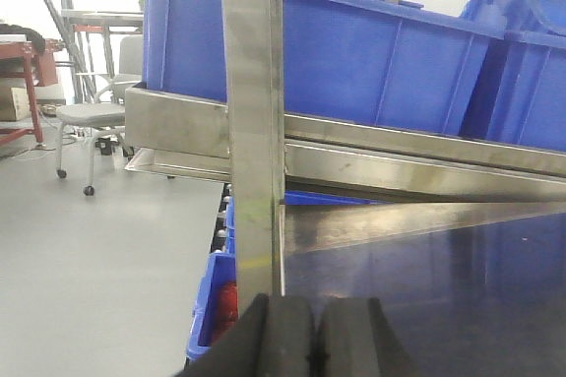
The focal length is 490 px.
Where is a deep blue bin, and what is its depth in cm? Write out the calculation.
Pixel: (554, 93)
Edge pixels: (545, 147), (562, 37)
Apparent size = sqrt((562 - 545)^2 + (147 - 37)^2) = 111 px
Actual size: about 14.8 cm
Distance = focal length * actual size / apparent size = 490 * 14.8 / 111 = 65.3 cm
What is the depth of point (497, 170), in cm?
64.7
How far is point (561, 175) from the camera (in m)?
0.678
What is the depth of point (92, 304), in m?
1.753
